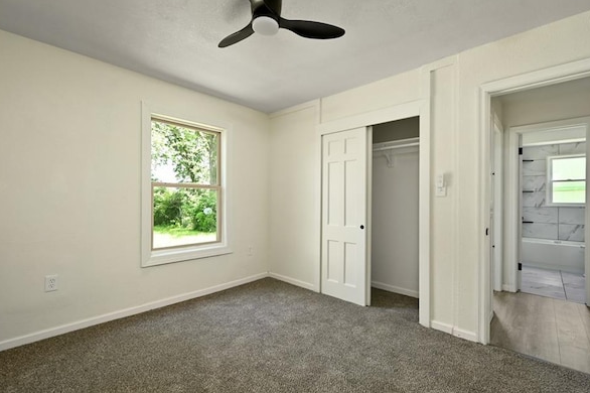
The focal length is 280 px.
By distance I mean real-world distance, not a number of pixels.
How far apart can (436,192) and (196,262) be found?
2864 mm

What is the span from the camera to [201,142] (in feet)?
12.4

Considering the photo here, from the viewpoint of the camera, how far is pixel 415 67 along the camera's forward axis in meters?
2.81

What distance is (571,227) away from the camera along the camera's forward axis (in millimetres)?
5497

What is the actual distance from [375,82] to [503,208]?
8.39ft

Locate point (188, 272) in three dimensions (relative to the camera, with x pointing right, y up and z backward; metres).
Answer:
(-1.31, -0.94, -3.46)

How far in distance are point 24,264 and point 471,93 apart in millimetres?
4116

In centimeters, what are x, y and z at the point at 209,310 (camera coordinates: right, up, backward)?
(-93, -125, -308)

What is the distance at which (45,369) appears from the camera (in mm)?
2028

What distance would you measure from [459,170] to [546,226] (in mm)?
4964

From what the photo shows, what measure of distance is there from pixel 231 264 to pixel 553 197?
6506mm

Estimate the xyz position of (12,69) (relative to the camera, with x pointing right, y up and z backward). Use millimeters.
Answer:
(-2327, 1049, -2336)

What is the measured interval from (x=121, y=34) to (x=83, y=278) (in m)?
2.21

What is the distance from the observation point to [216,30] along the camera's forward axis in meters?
2.24

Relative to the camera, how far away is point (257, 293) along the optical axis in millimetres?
3638

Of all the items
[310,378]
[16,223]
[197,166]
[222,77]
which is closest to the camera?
[310,378]

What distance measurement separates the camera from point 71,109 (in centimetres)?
262

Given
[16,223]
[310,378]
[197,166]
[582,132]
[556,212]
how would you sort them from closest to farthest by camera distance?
1. [310,378]
2. [16,223]
3. [197,166]
4. [582,132]
5. [556,212]

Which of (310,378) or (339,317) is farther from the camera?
(339,317)

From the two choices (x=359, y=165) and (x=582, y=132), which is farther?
(x=582, y=132)

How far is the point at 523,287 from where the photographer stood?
13.2 feet

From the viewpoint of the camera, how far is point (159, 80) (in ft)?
10.5

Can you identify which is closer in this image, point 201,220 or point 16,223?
point 16,223
